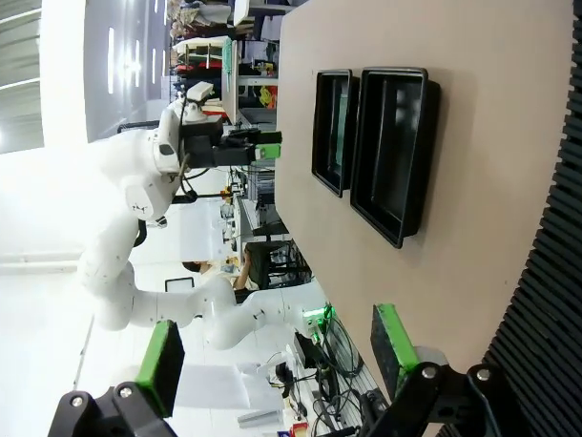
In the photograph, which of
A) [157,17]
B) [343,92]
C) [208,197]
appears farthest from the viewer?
[157,17]

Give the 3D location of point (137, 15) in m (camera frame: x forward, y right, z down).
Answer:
(5.356, -2.921, -3.900)

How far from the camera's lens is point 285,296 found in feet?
3.405

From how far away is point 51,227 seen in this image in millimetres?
3796

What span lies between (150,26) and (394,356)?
24.592ft

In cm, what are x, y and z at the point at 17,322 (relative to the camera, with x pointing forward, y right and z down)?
(302.5, -323.7, 119.2)

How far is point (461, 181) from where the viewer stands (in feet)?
0.977

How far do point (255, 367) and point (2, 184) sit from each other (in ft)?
14.203

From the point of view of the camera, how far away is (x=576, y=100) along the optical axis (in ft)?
0.489

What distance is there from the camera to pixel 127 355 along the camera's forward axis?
3.029 m

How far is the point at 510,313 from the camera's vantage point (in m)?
0.215

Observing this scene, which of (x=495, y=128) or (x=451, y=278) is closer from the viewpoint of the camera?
(x=495, y=128)

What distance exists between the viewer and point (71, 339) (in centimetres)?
303.6

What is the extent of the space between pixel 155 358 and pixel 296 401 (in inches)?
52.75

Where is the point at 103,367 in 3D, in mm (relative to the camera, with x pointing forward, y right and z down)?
(2823, -1850, 1454)

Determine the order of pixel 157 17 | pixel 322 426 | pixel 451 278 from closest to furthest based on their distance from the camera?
1. pixel 451 278
2. pixel 322 426
3. pixel 157 17

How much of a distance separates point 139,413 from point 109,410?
0.045ft

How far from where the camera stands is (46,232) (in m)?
3.787

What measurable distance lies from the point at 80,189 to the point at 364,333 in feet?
14.237

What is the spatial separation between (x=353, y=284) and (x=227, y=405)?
0.728 m

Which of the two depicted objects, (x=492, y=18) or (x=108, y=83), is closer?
(x=492, y=18)

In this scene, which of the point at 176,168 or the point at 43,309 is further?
the point at 43,309

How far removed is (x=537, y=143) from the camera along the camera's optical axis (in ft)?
0.675
